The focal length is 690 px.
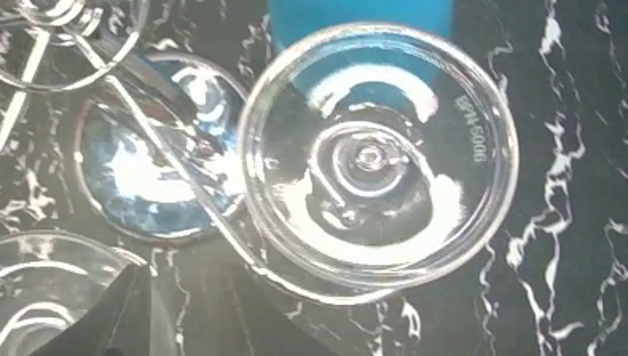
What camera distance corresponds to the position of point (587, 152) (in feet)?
1.783

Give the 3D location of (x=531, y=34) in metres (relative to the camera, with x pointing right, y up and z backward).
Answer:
(0.158, 0.106, -0.549)

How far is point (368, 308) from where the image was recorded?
1.699 ft

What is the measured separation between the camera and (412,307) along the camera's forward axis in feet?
1.708

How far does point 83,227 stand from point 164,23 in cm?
16.9

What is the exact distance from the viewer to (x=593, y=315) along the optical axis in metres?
0.532

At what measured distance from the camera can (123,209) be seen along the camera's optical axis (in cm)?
49.6

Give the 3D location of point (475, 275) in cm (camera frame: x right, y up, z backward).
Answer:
(11.4, -7.1, -52.8)

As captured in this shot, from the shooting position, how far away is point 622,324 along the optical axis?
0.533m

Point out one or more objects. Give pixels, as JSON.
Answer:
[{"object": "clear wine glass", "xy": [373, 155]}]

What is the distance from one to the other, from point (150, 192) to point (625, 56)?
0.363 m

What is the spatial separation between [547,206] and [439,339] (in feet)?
0.408

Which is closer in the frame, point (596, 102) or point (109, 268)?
point (109, 268)

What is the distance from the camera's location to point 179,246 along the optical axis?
1.667 ft

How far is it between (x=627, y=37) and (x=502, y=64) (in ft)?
0.302

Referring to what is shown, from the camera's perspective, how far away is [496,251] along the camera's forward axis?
1.741 feet

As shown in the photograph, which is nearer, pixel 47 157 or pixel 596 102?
pixel 47 157
